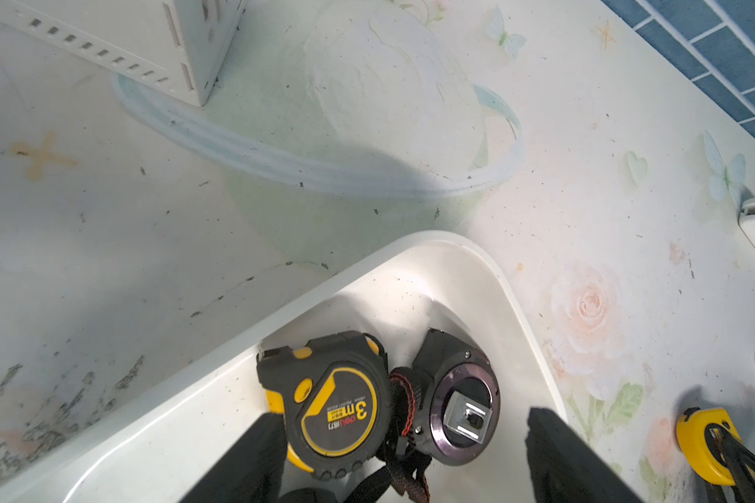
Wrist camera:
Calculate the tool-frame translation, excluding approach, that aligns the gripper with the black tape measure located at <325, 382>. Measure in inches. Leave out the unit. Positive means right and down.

[-1.6, 2.0]

